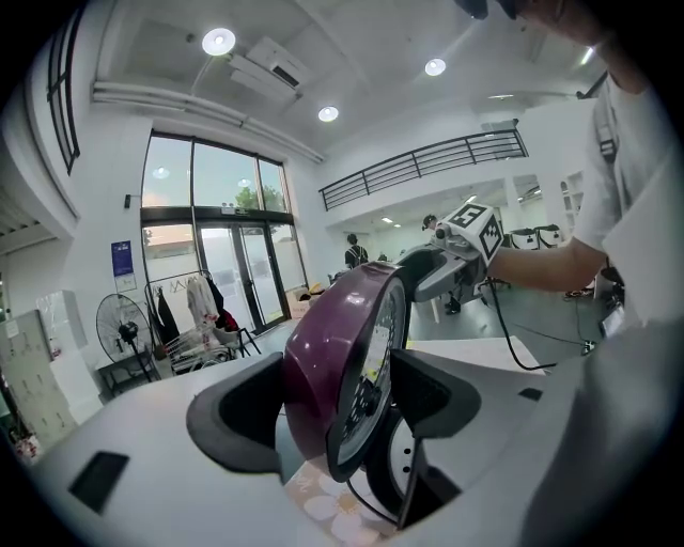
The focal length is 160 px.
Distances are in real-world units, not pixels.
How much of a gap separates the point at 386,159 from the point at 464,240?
5140 millimetres

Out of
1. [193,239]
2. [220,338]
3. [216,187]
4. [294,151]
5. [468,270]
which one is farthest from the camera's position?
[294,151]

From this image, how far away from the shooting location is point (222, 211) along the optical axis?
8.915ft

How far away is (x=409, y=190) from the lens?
3.885m

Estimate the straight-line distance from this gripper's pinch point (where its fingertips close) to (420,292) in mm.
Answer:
127

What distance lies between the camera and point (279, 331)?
325.3cm

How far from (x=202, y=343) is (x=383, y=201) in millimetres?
5123

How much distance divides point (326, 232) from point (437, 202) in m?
3.784

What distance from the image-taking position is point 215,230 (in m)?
2.641

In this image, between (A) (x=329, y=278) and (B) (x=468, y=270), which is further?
(A) (x=329, y=278)

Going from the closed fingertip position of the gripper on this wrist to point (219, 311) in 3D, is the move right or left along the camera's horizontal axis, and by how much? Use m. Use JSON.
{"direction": "left", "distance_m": 1.813}

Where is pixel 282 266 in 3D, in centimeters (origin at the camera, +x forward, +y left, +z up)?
(403.8, 142.4, 21.8)

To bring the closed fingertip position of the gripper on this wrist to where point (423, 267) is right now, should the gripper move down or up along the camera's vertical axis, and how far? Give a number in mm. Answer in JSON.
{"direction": "up", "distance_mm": 67}

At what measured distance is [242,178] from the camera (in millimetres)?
3203

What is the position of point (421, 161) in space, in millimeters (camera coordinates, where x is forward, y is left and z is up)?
(3565, -2271, 3079)

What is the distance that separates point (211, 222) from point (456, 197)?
639.7 centimetres

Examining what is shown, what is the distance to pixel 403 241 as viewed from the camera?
6863mm

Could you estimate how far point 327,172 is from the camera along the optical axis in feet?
16.370

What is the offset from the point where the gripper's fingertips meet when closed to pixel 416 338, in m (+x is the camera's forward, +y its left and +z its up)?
(1.865, -1.051, -0.802)

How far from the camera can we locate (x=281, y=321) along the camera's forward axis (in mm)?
3759

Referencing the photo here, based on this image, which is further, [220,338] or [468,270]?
[220,338]

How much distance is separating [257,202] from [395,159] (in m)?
3.938

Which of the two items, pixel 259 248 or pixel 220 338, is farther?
pixel 259 248

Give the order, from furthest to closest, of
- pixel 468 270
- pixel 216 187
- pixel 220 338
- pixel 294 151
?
pixel 294 151 → pixel 216 187 → pixel 220 338 → pixel 468 270

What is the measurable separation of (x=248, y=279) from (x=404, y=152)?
17.004 feet

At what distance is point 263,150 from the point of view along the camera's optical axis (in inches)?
136.09

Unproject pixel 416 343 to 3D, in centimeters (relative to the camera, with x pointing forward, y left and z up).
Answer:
(73.3, -39.6, -34.7)
